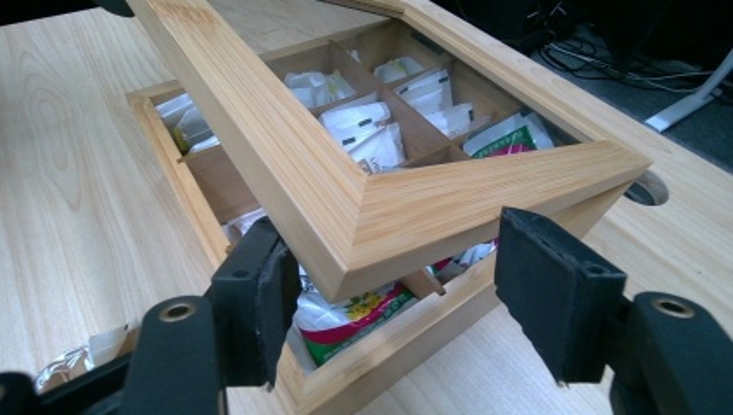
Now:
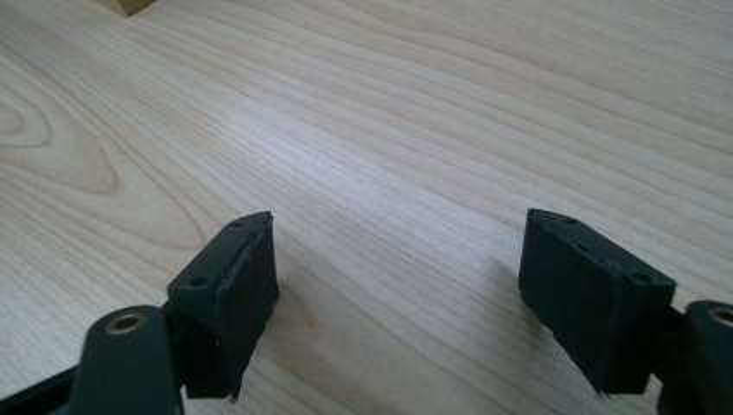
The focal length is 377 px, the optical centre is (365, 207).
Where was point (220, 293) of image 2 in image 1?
on the gripper
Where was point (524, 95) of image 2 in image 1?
out of view
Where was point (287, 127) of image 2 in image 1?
out of view
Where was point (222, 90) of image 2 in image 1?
out of view
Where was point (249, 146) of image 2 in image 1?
out of view
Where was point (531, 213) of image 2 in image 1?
on the gripper
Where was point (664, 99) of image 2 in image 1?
out of view
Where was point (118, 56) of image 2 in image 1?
out of view
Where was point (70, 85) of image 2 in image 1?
out of view
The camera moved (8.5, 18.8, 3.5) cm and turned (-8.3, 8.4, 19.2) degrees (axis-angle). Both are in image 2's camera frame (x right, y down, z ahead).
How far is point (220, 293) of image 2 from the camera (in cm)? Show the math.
Match in image 1: it moves with the camera, so can't triangulate
Depth ≈ 6.1 cm
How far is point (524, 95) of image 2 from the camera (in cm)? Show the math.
Match in image 1: out of view, so can't triangulate
Depth ≈ 14.2 cm
